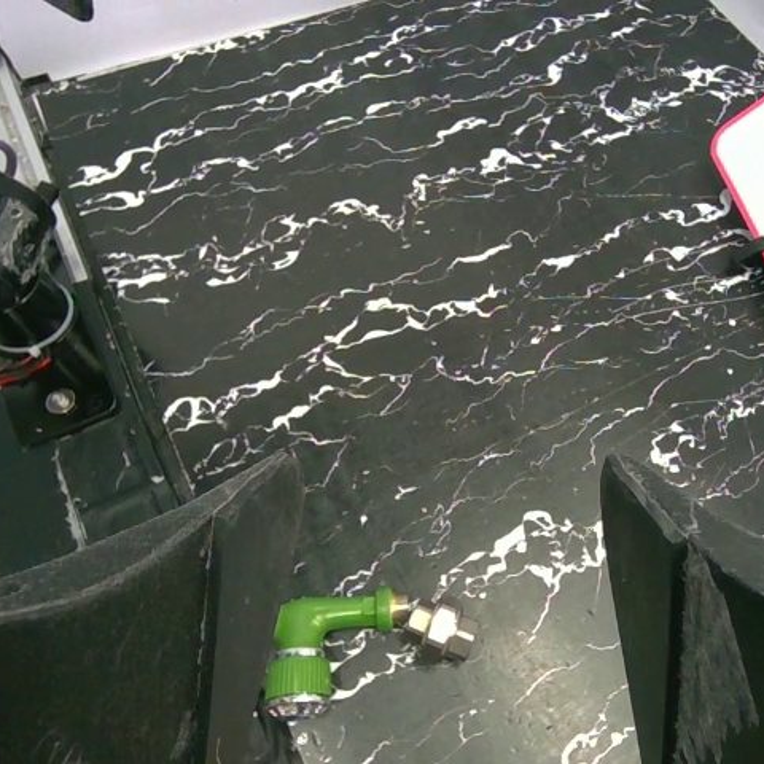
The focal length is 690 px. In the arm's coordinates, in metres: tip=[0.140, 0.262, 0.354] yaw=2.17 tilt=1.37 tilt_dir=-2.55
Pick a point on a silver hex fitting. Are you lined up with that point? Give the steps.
Silver hex fitting: pixel (446, 632)
Spot straight below the gripper: (434, 667)
Offset right in the picture ≈ 0.007 m
Offset up in the picture ≈ 0.015 m
Picture right, in the arm's axes = (cos(yaw), sin(yaw)) = (cos(2.17), sin(2.17)) = (-0.564, 0.826)
Picture up, in the arm's axes = (-sin(yaw), cos(yaw)) = (-0.826, -0.564)
Move = offset right * picture right + offset up * picture up = 0.007 * (-0.564, 0.826) + 0.015 * (-0.826, -0.564) = (-0.016, -0.003) m
Goal = tip + move = (0.140, 0.262) + (-0.016, -0.003) = (0.124, 0.259) m
Distance to move = sqrt((-0.016)^2 + (-0.003)^2) = 0.016 m
Lined up (within 0.02 m)? 0.016 < 0.02, so yes
